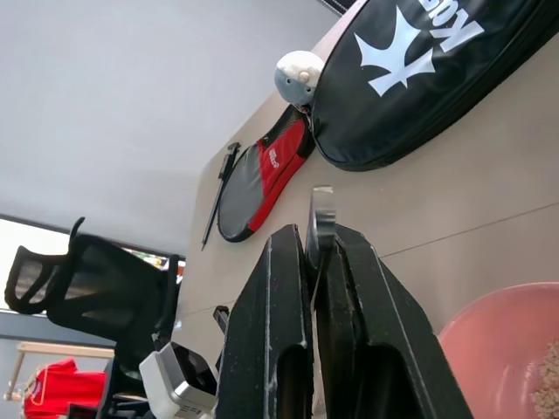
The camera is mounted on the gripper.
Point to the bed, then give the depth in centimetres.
bed not visible
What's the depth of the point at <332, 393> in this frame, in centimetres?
6.4 cm
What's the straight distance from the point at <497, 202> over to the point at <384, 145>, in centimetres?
11.9 cm
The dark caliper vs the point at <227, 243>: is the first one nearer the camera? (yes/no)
no
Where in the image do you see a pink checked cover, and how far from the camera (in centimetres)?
no pink checked cover in view
